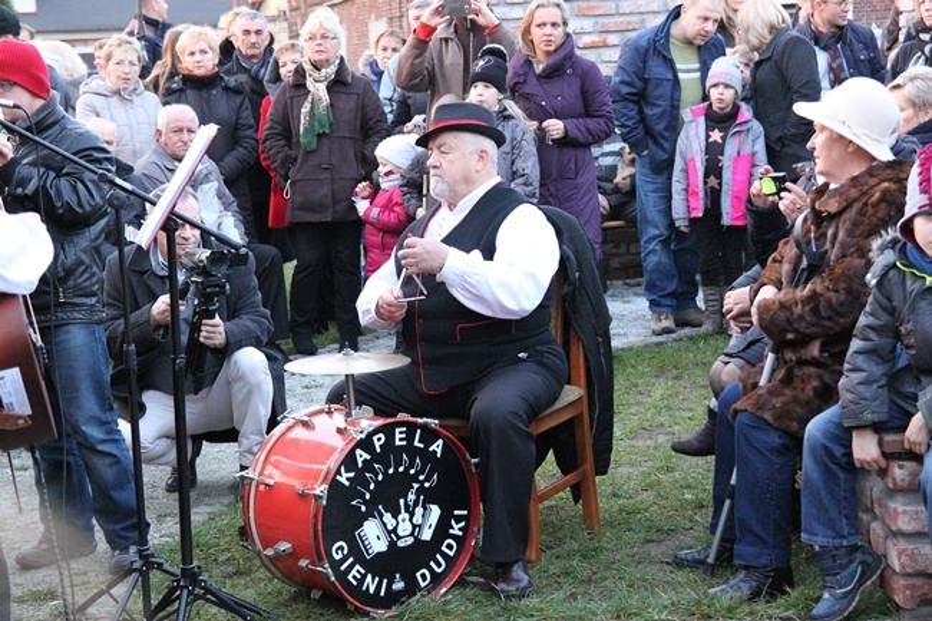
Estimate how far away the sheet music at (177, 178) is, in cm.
414.1
